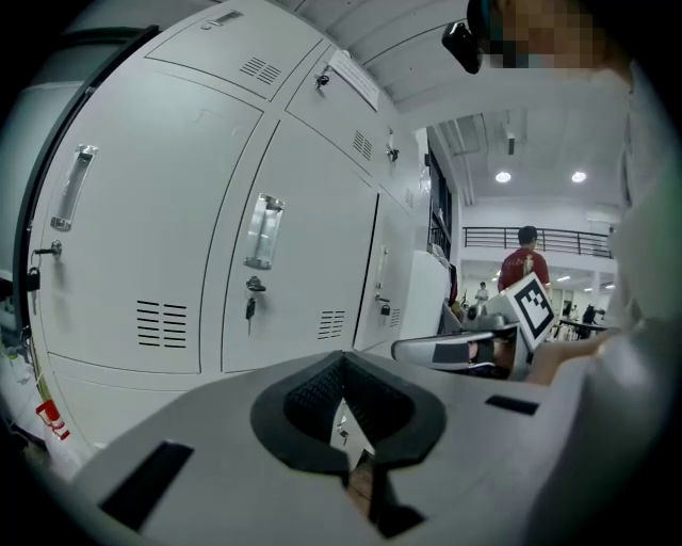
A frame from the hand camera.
(1) Work out how far the surface at (210, 155) is from the camera's viewpoint. Tell me briefly.
Solution: About 0.152 meters.
(2) Work out how far the surface at (459, 360) is from the camera's viewpoint. Tell me briefly.
Solution: About 0.124 meters.
(3) Work out how far the surface at (423, 307) is from the camera's viewpoint. Tell me briefly.
Solution: About 0.646 meters.
(4) Work out how far the surface at (461, 293) is from the camera's viewpoint. Tell me briefly.
Solution: About 5.121 meters.
(5) Work out how far the surface at (230, 162) is from the camera's viewpoint. Tell me briefly.
Solution: About 0.173 meters.
(6) Work out how far the surface at (351, 373) is from the camera's viewpoint. Tell me briefly.
Solution: About 0.091 meters.
(7) What's the z-distance of the surface at (401, 127) from the camera? Tell me briefly.
Solution: About 0.515 meters from the camera.
